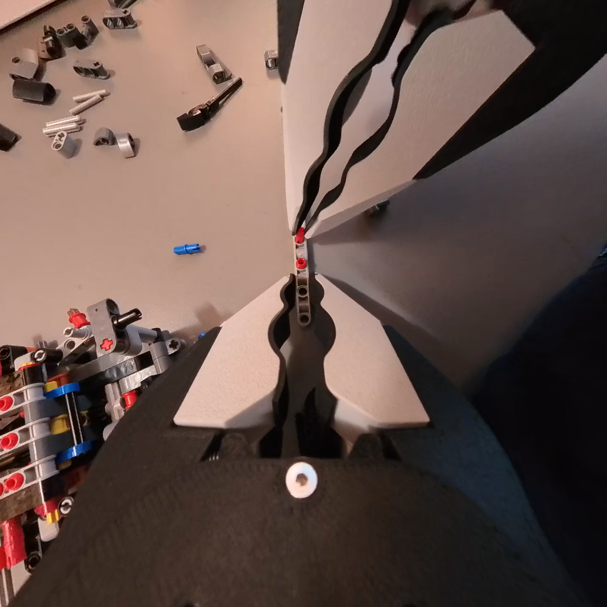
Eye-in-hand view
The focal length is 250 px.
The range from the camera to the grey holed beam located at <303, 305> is 15 cm.
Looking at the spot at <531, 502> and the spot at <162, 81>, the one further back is the spot at <162, 81>.
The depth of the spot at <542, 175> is 17 cm.
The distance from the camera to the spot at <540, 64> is 7 cm.
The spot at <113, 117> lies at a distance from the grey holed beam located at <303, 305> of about 20 cm.
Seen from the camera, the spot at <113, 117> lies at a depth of 18 cm.
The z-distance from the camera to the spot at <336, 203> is 11 cm.
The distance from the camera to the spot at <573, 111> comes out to 18 cm.
